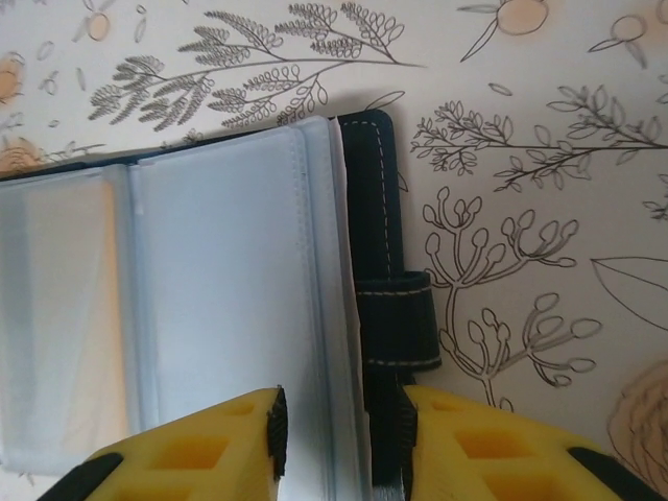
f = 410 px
depth excess of the spot at (x=68, y=372) over the spot at (x=597, y=143):
4 centimeters.
Euclidean the spot at (x=427, y=32)–the spot at (x=597, y=143):
5 centimeters.
the spot at (x=427, y=32) camera range:
10 centimeters.
estimated depth of the spot at (x=640, y=406):
9 centimeters.
